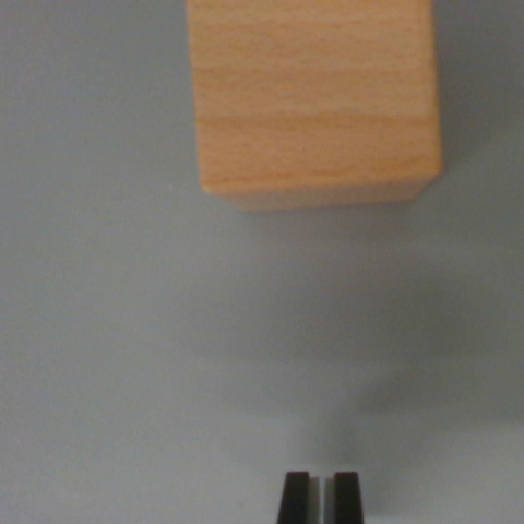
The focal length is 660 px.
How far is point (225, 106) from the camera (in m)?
0.120
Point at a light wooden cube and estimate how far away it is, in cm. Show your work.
Pixel: (316, 98)
Edge pixels: (194, 107), (439, 91)
Apparent size = √((439 - 194)² + (107 - 91)²) = 246 px
Actual size ≈ 4.4 cm
Distance from the camera = focal length × actual size / apparent size = 660 × 4.4 / 246 = 11.8 cm
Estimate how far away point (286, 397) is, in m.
0.165
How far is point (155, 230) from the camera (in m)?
0.165
